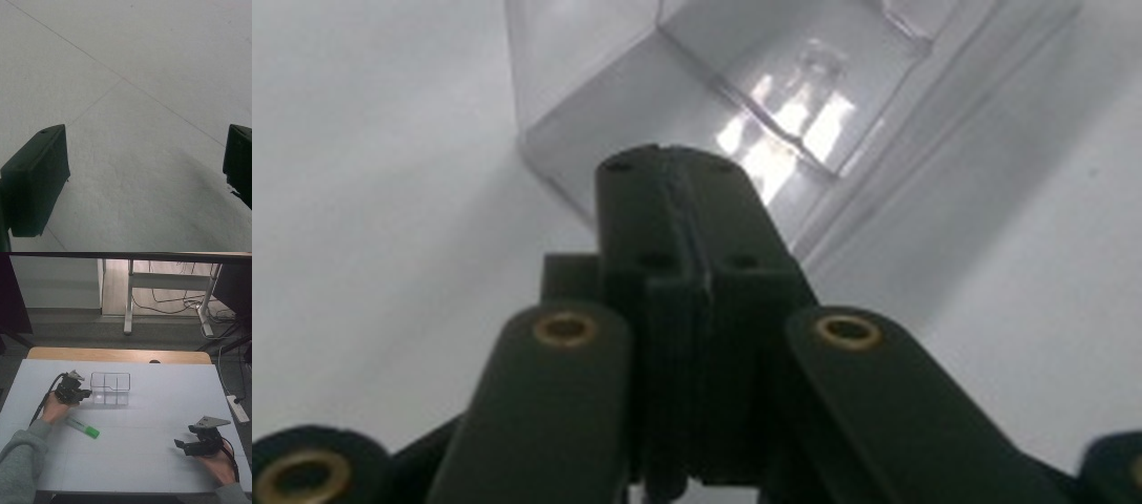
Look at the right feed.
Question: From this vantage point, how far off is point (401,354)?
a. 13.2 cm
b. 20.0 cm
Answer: a

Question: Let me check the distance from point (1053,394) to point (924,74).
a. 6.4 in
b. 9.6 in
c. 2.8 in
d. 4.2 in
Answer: c

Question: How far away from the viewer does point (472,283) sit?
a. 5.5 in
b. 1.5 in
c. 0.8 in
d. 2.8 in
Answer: a

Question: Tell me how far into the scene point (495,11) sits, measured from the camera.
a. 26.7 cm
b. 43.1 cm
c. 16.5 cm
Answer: c

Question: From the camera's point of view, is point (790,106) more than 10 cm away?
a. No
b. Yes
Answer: b

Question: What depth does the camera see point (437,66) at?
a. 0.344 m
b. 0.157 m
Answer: b

